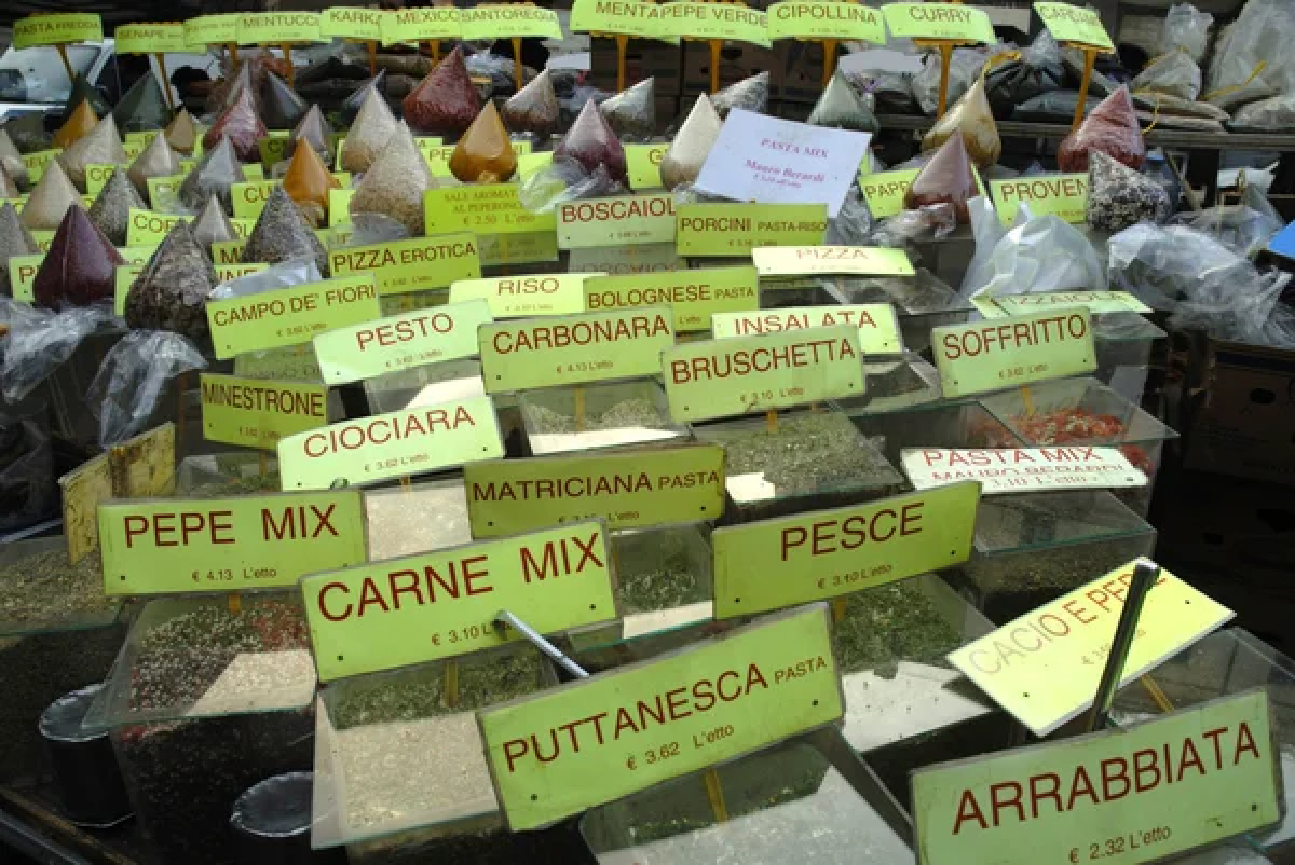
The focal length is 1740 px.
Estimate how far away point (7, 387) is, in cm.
156.9
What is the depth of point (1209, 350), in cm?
149.5
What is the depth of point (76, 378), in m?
1.61
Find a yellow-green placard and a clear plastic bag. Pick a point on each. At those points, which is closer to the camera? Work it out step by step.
Yellow-green placard: at (659, 717), depth: about 103.0 cm
Clear plastic bag: at (137, 380), depth: about 152.7 cm
Compare the depths: 103.0 < 152.7
Closer: yellow-green placard
